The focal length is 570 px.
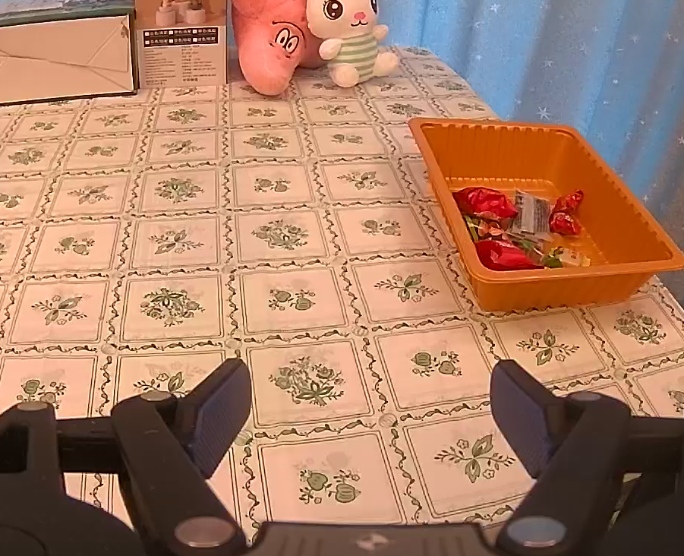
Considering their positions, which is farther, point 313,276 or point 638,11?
point 638,11

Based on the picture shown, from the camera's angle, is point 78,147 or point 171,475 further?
point 78,147

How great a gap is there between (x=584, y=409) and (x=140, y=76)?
82.5 centimetres

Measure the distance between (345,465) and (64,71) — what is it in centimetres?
67.9

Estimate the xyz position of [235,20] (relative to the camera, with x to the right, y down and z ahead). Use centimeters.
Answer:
(-16.6, -38.7, 79.1)

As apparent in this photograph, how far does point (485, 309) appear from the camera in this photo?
1.587 feet

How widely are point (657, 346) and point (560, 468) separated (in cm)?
46.5

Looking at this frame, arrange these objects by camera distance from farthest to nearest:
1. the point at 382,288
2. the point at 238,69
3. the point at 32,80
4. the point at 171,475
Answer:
the point at 238,69, the point at 32,80, the point at 382,288, the point at 171,475

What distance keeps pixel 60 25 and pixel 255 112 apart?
317 millimetres

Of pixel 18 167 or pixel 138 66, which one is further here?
pixel 138 66

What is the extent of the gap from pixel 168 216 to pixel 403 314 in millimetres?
258

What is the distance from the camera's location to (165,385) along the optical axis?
1.326ft

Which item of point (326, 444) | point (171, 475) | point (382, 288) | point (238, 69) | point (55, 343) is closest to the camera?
point (171, 475)

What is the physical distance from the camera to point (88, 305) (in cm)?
45.6

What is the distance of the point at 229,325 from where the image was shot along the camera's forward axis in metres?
0.457

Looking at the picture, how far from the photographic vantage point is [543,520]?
0.062 metres

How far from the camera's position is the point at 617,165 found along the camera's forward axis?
4.075 ft

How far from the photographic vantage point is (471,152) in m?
0.634

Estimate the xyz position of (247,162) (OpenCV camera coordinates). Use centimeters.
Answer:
(-11.1, -13.3, 64.2)

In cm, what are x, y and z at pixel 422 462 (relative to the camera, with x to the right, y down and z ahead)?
(5.4, 12.7, 37.2)

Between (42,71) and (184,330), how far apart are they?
0.525 metres

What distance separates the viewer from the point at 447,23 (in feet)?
3.378

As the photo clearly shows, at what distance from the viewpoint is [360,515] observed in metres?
0.340
